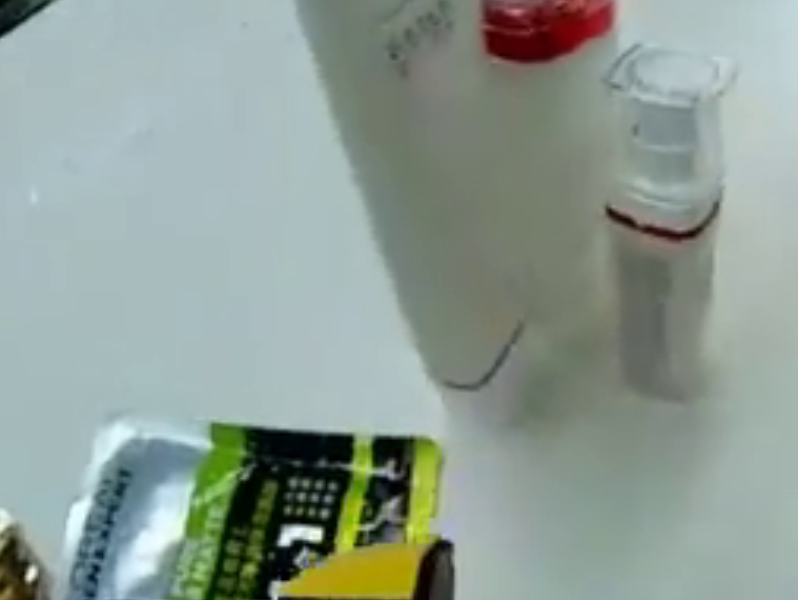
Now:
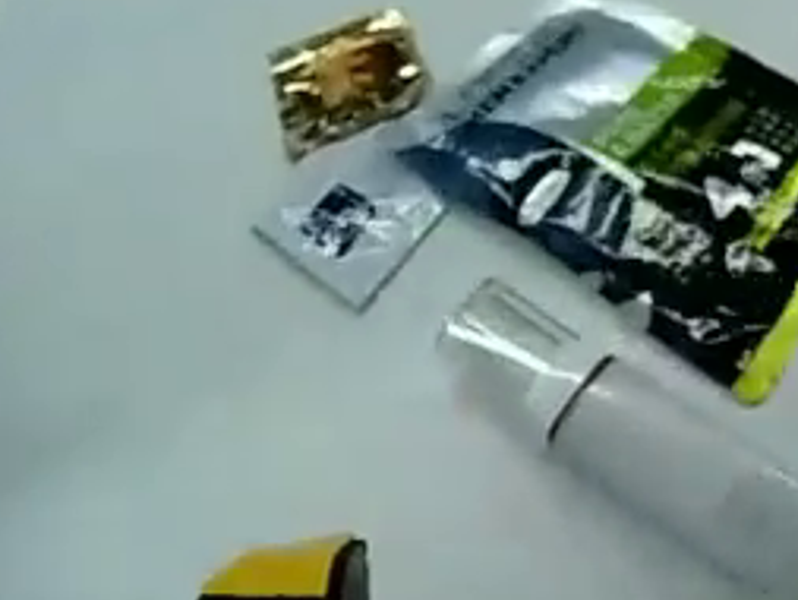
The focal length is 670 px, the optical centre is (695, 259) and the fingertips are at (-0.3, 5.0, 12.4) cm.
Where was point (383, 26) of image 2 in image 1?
[0, 530]
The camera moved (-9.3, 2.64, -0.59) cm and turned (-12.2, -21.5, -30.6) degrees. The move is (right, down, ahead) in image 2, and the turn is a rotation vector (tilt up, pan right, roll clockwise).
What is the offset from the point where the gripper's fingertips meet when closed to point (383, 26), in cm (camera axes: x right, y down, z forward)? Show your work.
Match in image 1: (0, 530)
Lens distortion: too large to triangulate
Estimated depth ≈ 25.1 cm
Right of the camera ≈ -13.4 cm
Down from the camera ≈ -9.9 cm
From the fingertips = (right, down, depth) - fingertips = (-13.4, -9.9, 25.1) - (-0.3, 5.0, 12.4) = (-13.1, -14.9, 12.7) cm
Between the fingers? no
